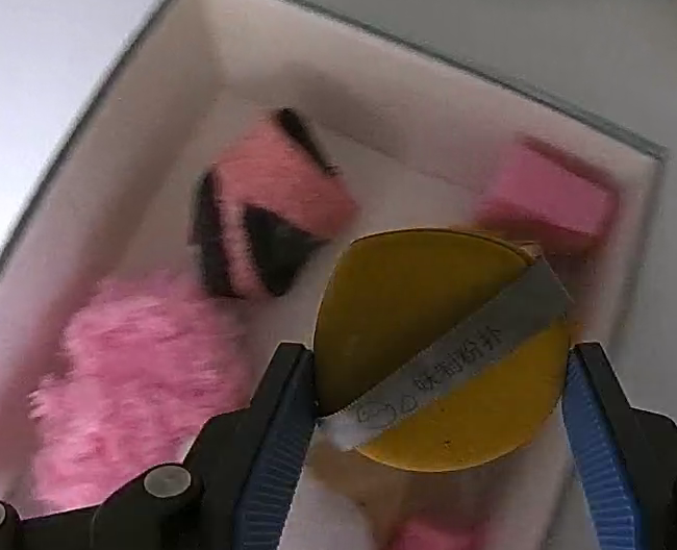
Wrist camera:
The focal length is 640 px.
[request] The surface at 404,158 is how far from the camera (millimetres)?
[reply] 320 millimeters.
[request] The open box at 184,66 is how far from the camera (millimetres)?
[reply] 279 millimeters.
[request] The round yellow sponge at 434,347 is how far from the camera (millimetres)?
[reply] 106 millimeters.
[request] The surface at 78,265 is how far from the camera (millimetres)?
[reply] 267 millimeters.
[request] The surface at 237,274 is how far from the camera (millimetres)?
[reply] 270 millimeters.
[request] The surface at 65,304 is how far from the camera (millimetres)?
[reply] 270 millimeters.
